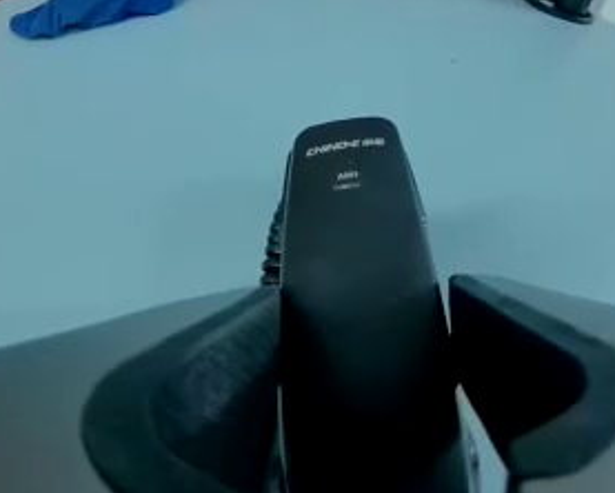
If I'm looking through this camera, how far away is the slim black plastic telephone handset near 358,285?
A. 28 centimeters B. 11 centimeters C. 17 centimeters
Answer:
B.
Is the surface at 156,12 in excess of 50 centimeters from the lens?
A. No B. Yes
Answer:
A.
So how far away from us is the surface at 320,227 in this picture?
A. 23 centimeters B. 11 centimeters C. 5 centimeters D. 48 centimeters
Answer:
B.
